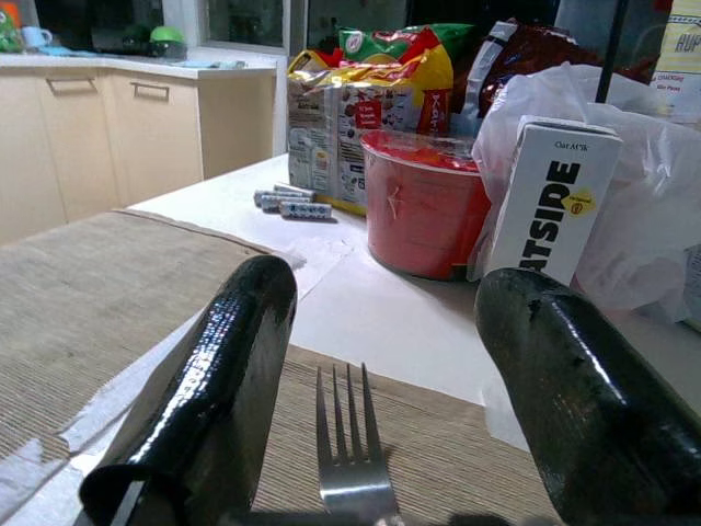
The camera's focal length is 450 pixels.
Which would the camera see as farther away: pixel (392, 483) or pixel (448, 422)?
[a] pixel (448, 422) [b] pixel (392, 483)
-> [a] pixel (448, 422)
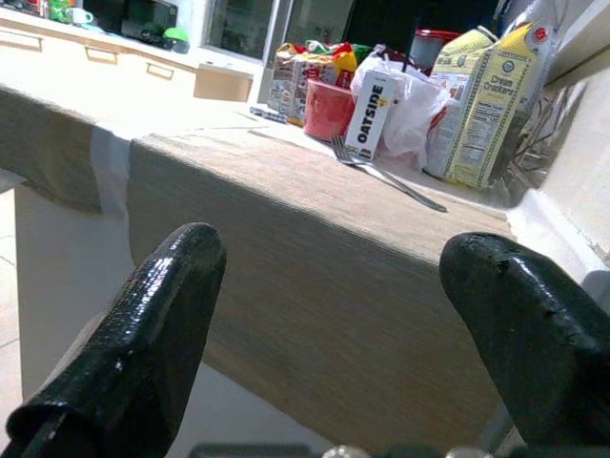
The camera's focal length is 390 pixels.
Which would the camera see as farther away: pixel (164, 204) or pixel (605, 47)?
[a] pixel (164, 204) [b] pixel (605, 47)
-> [b] pixel (605, 47)
